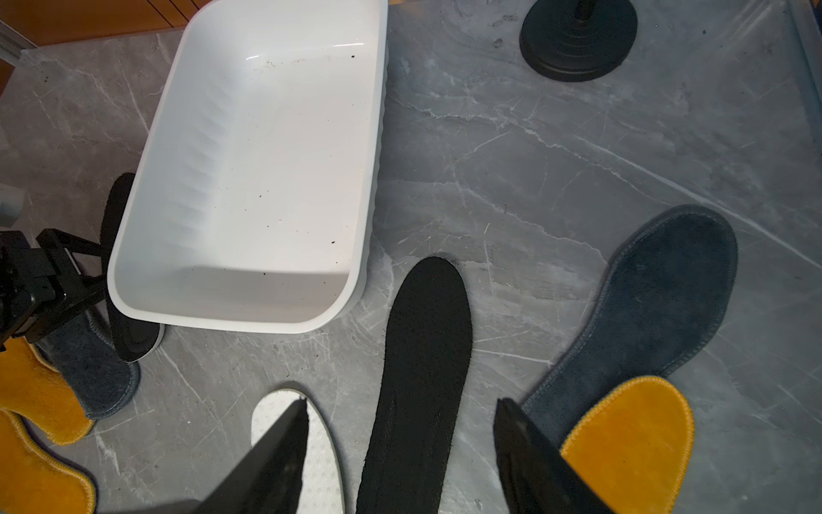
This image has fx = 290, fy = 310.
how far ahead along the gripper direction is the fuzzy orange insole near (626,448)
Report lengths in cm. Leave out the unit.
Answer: 7.2
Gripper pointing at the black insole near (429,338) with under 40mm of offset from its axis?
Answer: no
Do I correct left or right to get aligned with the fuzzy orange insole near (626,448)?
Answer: right
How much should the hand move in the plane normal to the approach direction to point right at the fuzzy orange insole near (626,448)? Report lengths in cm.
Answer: right by 16.9, then down by 13.4
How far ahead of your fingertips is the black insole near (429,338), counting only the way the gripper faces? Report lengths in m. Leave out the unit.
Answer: 0.143
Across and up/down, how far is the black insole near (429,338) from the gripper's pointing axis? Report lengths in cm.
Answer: right by 2.3, then down by 9.8
